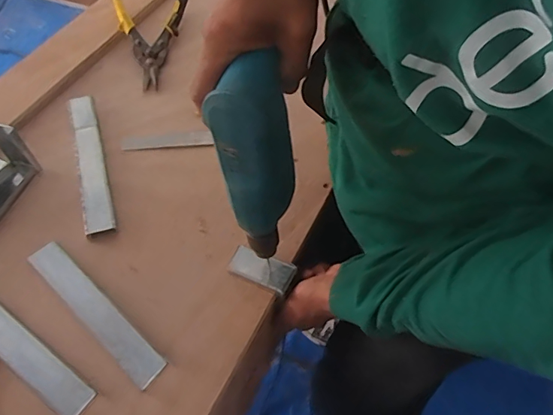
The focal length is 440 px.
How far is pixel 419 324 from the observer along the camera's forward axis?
368 millimetres

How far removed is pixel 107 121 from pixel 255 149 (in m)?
0.429

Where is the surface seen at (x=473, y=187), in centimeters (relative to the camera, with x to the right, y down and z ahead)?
(14.6, -1.5, 32.5)

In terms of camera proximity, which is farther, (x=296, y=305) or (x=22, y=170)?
(x=22, y=170)

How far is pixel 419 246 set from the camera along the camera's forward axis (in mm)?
401

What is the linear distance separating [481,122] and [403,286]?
166 mm

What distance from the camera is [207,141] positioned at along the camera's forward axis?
0.646 metres

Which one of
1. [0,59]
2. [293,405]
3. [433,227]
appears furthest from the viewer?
[0,59]

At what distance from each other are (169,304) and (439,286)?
1.020 feet

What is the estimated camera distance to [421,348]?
0.444 metres

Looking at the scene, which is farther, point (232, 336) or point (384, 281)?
point (232, 336)

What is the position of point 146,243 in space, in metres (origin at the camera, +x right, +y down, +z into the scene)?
(-0.164, 0.046, 0.553)

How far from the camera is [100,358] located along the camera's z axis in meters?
0.478

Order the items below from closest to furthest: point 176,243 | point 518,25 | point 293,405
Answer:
point 518,25
point 176,243
point 293,405

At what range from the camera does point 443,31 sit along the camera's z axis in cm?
23.0

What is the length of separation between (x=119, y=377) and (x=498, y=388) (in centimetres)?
94.2

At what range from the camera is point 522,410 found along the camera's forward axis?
101.8cm

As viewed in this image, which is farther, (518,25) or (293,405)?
(293,405)

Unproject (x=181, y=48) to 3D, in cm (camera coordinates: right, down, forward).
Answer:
(-16.8, -28.0, 77.2)

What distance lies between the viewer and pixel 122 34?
779 millimetres

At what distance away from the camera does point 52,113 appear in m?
0.700

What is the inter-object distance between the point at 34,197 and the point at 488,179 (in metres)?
0.563

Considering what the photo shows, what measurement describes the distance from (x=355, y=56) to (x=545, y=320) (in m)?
0.222
